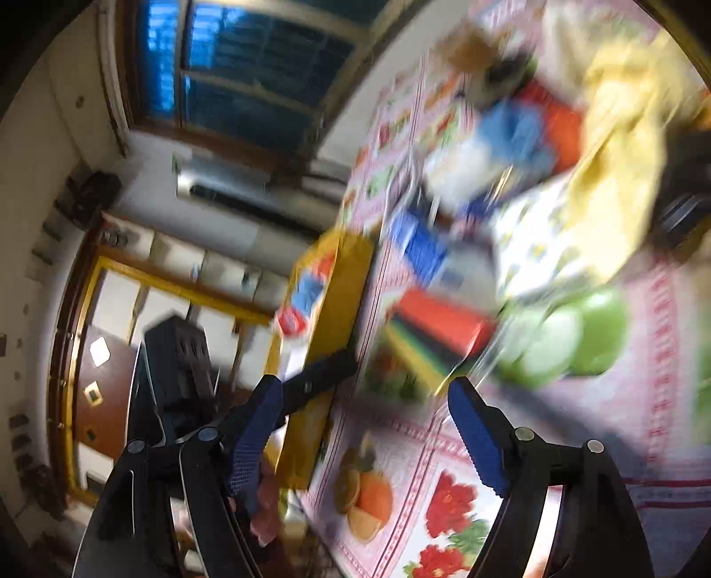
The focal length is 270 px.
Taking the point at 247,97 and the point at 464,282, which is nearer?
the point at 464,282

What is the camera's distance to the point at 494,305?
135 millimetres

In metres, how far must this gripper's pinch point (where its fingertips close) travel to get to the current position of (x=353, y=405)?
0.124

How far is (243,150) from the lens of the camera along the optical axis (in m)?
1.787

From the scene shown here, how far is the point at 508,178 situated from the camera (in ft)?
0.383

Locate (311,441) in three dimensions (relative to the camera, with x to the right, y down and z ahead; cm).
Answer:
(-5.4, 14.4, 26.2)

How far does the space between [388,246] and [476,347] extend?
19.0 centimetres

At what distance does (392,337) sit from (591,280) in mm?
134

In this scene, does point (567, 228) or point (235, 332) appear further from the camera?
point (235, 332)

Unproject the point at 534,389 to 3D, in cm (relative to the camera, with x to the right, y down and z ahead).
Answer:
(7.8, 3.8, 10.3)

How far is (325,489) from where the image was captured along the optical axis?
22.4cm

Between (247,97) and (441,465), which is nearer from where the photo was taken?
(441,465)

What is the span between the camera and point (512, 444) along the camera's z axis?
66mm

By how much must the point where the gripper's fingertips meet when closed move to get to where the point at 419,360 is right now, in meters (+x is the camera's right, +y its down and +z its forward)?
(0.033, -0.004, 0.030)

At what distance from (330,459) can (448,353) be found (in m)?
0.178

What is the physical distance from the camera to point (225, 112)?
1479 millimetres

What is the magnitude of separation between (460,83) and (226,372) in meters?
2.250

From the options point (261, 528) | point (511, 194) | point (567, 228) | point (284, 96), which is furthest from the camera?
point (284, 96)

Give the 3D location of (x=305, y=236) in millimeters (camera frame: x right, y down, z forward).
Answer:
(-438, -529, 1999)

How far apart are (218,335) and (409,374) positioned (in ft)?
7.010

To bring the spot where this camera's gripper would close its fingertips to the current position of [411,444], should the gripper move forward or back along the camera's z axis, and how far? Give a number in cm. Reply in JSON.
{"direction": "forward", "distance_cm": 2.9}

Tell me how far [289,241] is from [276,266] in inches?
10.01

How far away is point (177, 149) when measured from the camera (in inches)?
63.73

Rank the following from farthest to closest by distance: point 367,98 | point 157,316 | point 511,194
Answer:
point 157,316, point 367,98, point 511,194

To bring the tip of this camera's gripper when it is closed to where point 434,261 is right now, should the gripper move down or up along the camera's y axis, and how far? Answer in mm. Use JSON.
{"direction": "up", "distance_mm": 56}

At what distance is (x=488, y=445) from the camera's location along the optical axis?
0.070m

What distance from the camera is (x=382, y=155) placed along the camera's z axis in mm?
414
